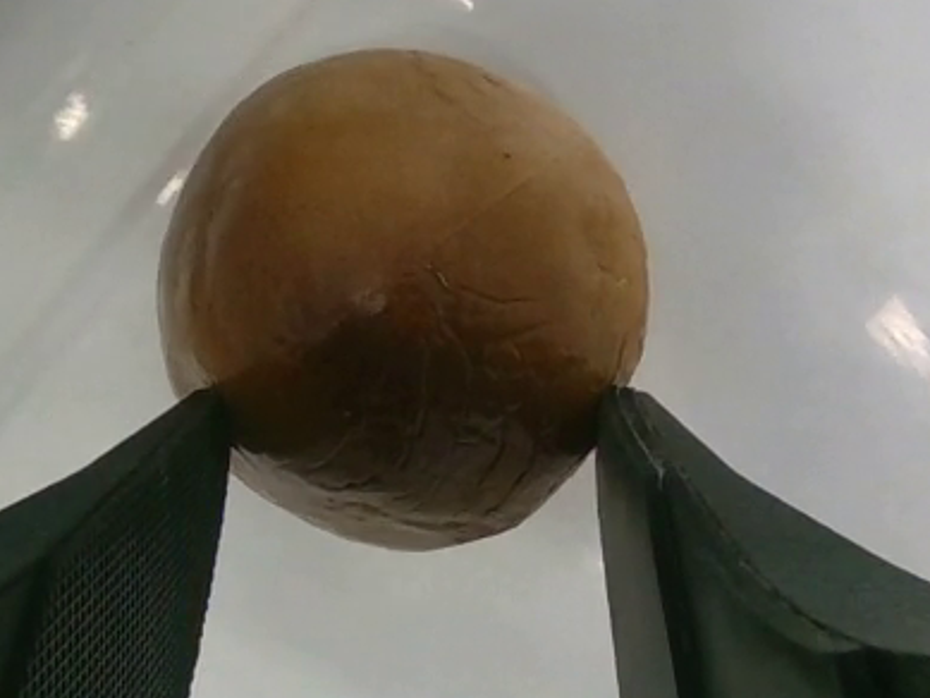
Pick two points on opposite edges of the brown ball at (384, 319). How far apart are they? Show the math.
Real span ~ 6.6 cm
Edges: (285, 505), (512, 84)
Span in pixels = sqrt((512 - 285)**2 + (505 - 84)**2) = 478 px
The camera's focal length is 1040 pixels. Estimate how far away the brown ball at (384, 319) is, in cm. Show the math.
Distance = focal length * real span / span in pixels = 1040 * 6.6 / 478 = 14.4 cm
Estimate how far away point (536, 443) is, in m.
0.139
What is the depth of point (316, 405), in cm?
13.4
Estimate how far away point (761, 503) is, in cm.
10.1
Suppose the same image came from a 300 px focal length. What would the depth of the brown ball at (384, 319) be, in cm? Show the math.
Distance = focal length * real span / span in pixels = 300 * 6.6 / 478 = 4.1 cm
